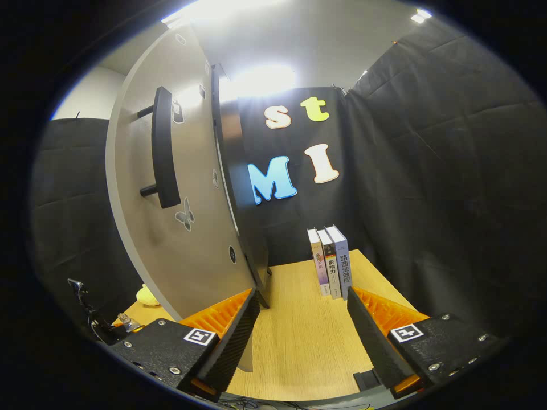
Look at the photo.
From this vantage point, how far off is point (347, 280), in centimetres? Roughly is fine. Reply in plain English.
Looking through the camera, point (347, 280) is about 43 cm away.

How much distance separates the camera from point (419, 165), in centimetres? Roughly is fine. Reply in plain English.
Measured from the camera, point (419, 165) is 54 cm away.

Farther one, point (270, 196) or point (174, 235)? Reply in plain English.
As for point (270, 196) and point (174, 235), the farther away is point (270, 196).

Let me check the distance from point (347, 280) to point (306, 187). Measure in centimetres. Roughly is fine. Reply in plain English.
Going straight from point (347, 280) to point (306, 187) covers 67 cm.

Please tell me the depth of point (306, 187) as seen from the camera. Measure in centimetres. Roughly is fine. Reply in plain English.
In camera coordinates, point (306, 187) has a depth of 100 cm.

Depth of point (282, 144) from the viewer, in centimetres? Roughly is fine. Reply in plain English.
The camera sees point (282, 144) at a depth of 103 cm.

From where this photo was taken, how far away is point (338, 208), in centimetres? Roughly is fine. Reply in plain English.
In camera coordinates, point (338, 208) has a depth of 97 cm.

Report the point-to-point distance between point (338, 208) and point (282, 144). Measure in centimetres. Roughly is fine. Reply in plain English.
The distance separating point (338, 208) and point (282, 144) is roughly 54 cm.

